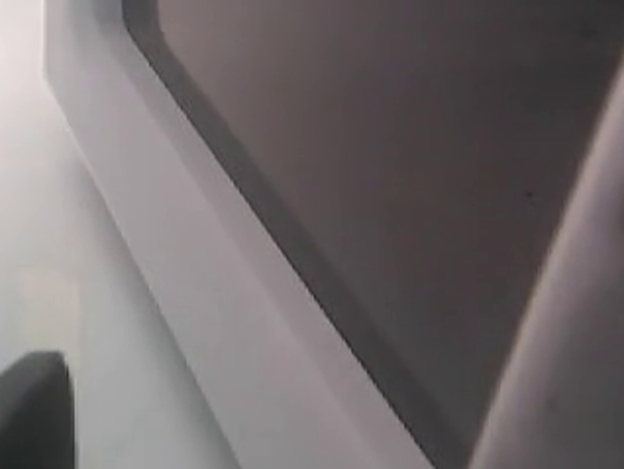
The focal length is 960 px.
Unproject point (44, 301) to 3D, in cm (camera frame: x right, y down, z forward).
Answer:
(-9.0, 2.2, 32.8)

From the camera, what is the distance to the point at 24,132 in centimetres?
41.2

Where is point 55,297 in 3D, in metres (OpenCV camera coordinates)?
(-0.087, 0.021, 0.331)

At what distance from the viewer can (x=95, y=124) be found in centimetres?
37.2

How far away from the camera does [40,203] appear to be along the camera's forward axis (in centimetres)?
37.3

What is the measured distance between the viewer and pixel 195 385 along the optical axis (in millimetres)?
309

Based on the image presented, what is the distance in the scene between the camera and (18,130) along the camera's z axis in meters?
0.413

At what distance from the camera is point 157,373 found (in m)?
0.310

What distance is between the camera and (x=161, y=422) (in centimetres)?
29.3

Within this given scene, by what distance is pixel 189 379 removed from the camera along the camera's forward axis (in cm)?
31.0

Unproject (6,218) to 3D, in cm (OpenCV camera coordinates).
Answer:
(-11.3, -0.6, 36.2)

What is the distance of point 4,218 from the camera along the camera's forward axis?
362 millimetres
